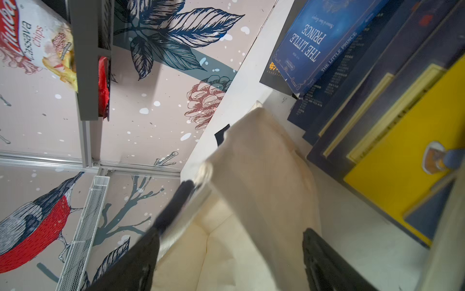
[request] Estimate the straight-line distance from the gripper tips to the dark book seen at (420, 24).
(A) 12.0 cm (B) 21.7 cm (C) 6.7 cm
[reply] B
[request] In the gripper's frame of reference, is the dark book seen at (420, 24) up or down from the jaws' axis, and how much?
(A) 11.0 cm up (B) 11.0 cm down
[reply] A
